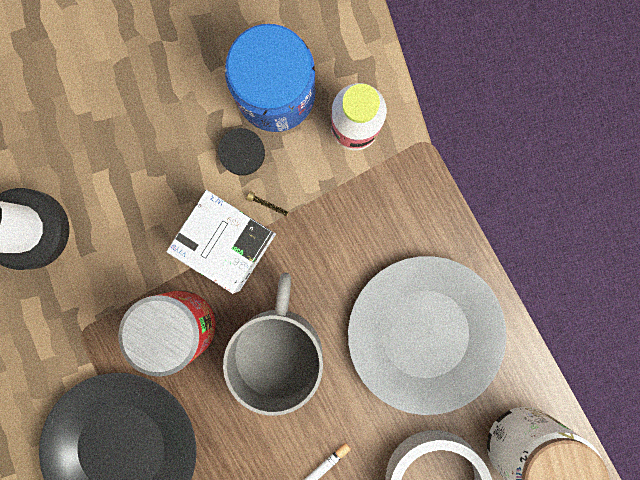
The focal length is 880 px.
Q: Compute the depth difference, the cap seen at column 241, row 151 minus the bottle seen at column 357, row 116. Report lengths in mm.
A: My estimate is 113 millimetres.
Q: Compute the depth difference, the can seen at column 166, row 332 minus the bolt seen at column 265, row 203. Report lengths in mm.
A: My estimate is -117 millimetres.
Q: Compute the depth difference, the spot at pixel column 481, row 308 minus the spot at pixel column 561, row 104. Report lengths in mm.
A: My estimate is -821 millimetres.
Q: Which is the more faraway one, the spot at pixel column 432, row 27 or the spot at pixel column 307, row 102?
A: The spot at pixel column 432, row 27 is the farther one.
